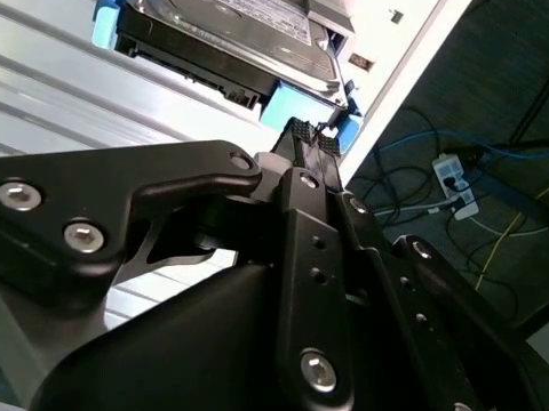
Operator: Of pixel (483, 223) and the disk near (237, 21), which sits deeper in the scene? Answer in a sentence.
Robot: Measured from the camera, the farther of pixel (483, 223) and the disk near (237, 21) is pixel (483, 223).
Operator: Of pixel (148, 339) and pixel (128, 88), which sits deeper in the scene? Answer in a sentence.
Robot: Measured from the camera, the farther of pixel (148, 339) and pixel (128, 88) is pixel (128, 88).
Operator: Of pixel (157, 5) and pixel (81, 279), which sits deeper in the scene? Answer in a sentence.
Robot: Measured from the camera, the farther of pixel (157, 5) and pixel (81, 279) is pixel (157, 5).
Operator: Of pixel (251, 291) and pixel (40, 13), which sits deeper in the scene? Answer in a sentence.
Robot: Measured from the camera, the farther of pixel (251, 291) and pixel (40, 13) is pixel (40, 13).
